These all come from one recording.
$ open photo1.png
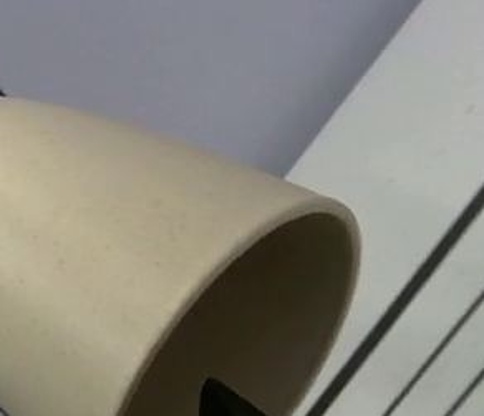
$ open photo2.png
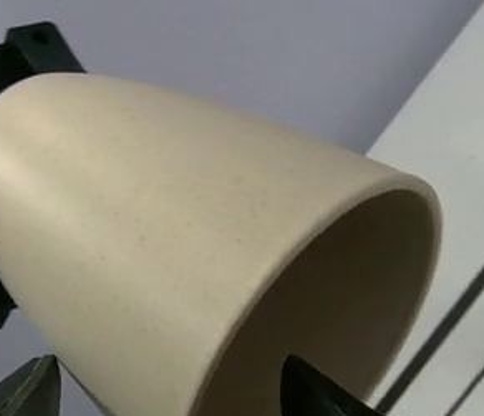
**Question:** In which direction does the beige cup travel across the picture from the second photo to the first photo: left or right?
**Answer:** Left.

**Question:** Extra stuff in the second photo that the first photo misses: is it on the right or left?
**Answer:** Left.

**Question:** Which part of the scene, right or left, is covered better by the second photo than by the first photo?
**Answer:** Left.

